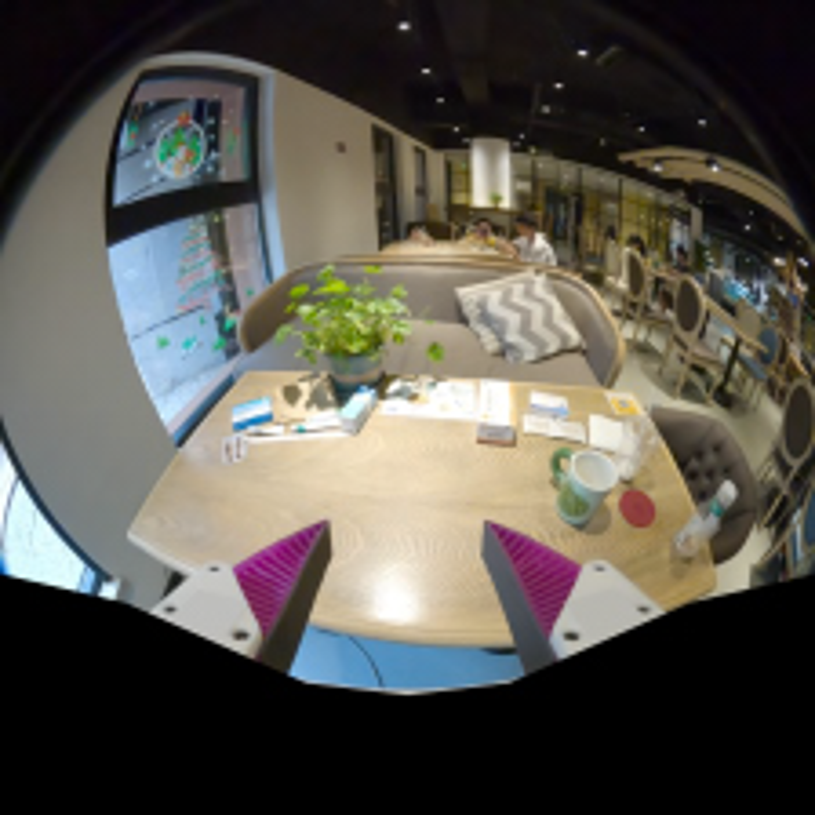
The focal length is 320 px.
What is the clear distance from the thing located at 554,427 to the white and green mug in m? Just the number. 0.15
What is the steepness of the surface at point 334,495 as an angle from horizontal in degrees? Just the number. 0
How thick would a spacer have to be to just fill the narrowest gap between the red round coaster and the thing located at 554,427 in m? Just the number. 0.16
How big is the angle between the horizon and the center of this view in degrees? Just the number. 37
